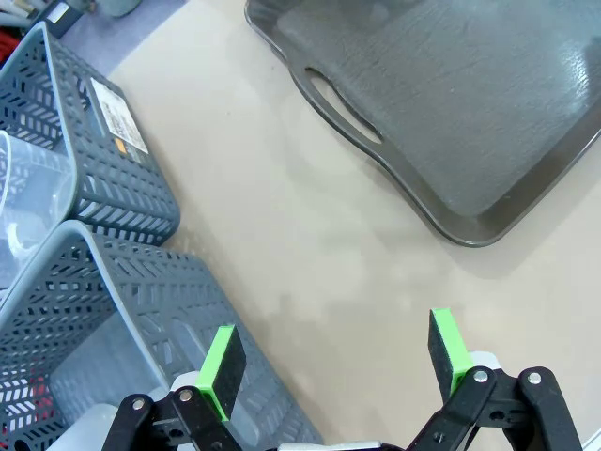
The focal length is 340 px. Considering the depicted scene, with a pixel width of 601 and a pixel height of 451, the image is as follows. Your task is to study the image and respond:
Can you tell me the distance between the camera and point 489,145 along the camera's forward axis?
0.732 feet

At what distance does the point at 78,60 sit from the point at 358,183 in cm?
27.9

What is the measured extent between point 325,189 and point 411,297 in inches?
4.00

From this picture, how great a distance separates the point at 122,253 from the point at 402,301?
0.608 ft

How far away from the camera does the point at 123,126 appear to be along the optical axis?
0.857 feet

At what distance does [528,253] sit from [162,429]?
250 millimetres

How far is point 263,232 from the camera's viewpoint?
26.2 centimetres

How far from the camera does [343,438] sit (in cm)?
23.2

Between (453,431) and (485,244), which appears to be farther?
(485,244)

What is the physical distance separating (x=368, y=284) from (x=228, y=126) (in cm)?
17.4

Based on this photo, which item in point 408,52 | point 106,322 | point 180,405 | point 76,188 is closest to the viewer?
point 180,405

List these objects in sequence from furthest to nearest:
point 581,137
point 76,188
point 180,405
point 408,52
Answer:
point 408,52
point 581,137
point 76,188
point 180,405

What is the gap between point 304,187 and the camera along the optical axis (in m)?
0.258

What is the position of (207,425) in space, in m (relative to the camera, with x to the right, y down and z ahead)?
(-0.028, 0.056, 0.085)

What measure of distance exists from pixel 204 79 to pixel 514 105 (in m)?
0.272

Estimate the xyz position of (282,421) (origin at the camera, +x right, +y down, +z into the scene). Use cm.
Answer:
(-1.4, 12.5, 20.0)

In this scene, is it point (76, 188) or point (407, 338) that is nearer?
point (76, 188)

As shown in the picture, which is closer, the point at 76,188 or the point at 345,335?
the point at 76,188

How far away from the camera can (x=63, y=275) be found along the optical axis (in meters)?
0.182

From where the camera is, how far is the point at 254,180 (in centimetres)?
26.8

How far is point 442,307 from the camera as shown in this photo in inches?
8.90

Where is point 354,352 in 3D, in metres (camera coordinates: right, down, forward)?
(0.038, 0.089, 0.238)

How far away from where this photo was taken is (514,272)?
215mm
